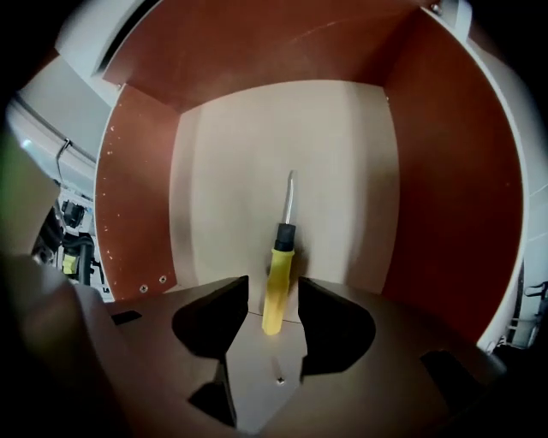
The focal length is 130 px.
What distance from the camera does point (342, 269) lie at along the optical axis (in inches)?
4.19

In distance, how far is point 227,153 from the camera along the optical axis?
0.415 feet

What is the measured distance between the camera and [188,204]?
142mm

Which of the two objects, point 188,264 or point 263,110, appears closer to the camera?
point 263,110

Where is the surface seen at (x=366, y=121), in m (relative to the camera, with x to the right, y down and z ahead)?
(0.091, -0.092, 0.092)

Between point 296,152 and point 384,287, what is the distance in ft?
0.52

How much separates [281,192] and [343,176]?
0.06 m

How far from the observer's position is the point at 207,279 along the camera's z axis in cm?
14.3

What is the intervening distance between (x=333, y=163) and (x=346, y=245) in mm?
74

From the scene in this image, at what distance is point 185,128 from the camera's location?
14.0 centimetres

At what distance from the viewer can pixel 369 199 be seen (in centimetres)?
9.9

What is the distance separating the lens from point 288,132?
0.368 ft

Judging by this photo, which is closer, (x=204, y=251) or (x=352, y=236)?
(x=352, y=236)

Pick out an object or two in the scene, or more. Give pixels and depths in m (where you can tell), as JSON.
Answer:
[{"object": "screwdriver", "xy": [280, 252], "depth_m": 0.106}, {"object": "open drawer", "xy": [445, 214]}]

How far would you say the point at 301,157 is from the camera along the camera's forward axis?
112mm

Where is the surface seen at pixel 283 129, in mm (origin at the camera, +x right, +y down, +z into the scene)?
(11, -86, 113)

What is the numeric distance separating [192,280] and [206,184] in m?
0.13
